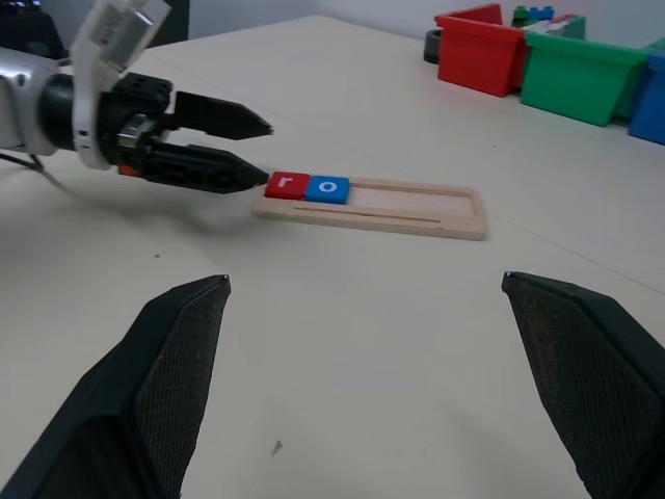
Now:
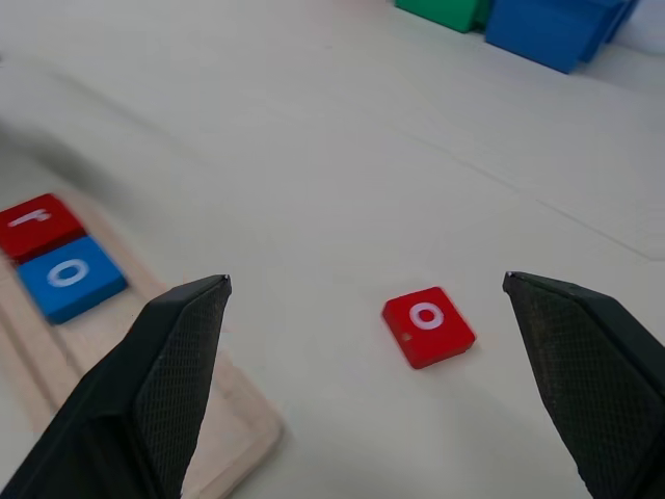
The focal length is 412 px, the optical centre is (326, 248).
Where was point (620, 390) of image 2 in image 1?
on the gripper
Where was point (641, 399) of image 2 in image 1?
on the gripper
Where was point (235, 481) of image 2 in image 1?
out of view
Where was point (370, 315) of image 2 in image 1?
hidden
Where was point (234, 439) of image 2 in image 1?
out of view
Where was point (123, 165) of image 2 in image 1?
[296, 290]
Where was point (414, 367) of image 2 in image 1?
out of view
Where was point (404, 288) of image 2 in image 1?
hidden
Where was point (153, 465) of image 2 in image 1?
on the gripper
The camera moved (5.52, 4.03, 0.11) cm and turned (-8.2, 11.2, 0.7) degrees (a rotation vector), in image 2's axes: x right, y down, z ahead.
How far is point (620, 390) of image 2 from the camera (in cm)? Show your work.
In image 1: it moves with the camera, so can't triangulate
Depth by eye ≈ 6.4 cm
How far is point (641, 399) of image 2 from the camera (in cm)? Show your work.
In image 1: it moves with the camera, so can't triangulate
Depth by eye ≈ 6.0 cm
